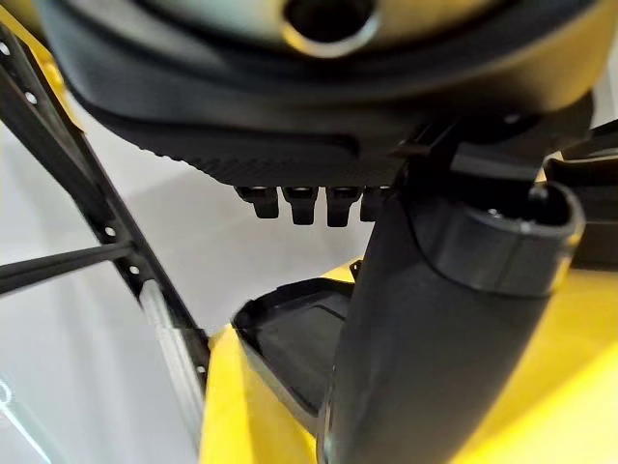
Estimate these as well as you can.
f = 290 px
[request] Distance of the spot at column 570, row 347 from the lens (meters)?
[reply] It's about 0.138 meters away.
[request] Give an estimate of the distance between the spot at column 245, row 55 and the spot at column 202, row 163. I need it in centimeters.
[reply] It comes to 3.1 centimeters.
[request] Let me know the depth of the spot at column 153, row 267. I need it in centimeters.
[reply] The spot at column 153, row 267 sits about 49.5 centimeters away.
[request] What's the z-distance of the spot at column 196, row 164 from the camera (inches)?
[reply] Roughly 2.8 inches from the viewpoint.
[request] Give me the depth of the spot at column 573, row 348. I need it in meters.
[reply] Looks like 0.137 meters.
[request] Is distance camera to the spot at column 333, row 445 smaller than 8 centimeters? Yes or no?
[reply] no
